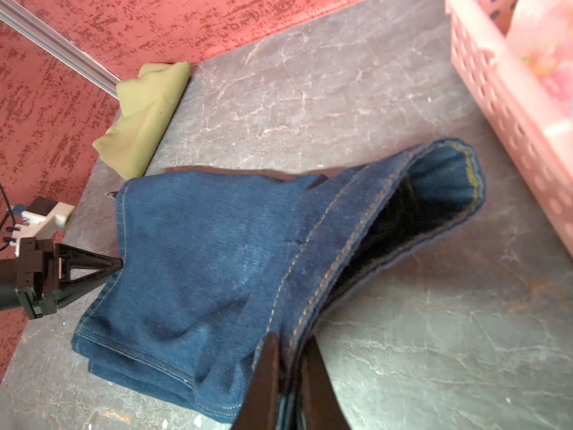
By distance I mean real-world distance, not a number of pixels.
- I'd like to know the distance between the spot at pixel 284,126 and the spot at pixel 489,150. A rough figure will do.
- 20 centimetres
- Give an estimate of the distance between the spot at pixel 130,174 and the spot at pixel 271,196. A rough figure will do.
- 31 centimetres
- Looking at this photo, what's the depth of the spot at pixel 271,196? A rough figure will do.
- 25 centimetres
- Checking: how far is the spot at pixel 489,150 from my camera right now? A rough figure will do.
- 19 centimetres
